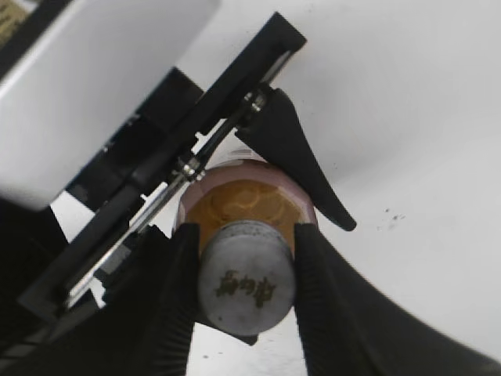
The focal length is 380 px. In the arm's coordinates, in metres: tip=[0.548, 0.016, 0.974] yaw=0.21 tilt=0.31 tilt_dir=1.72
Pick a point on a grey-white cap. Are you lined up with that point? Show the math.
Grey-white cap: at (245, 277)
Where the gripper would land: (248, 254)
Offset right in the image ≈ -0.001 m
Offset up in the image ≈ -0.002 m
Image right, in the arm's axes = (cos(yaw), sin(yaw)) = (cos(0.21), sin(0.21)) = (0.978, 0.208)
Image up, in the arm's axes = (-sin(yaw), cos(yaw)) = (-0.208, 0.978)
Move = offset right · image right + offset up · image up = -0.001 · (0.978, 0.208) + (-0.002) · (-0.208, 0.978) = (-0.001, -0.002) m
New position = tip + move = (0.548, 0.016) + (-0.001, -0.002) = (0.547, 0.014) m
Distance to move = √((-0.001)² + (-0.002)²) = 0.002 m
Lined up (within 0.02 m)? 0.002 < 0.02, so yes
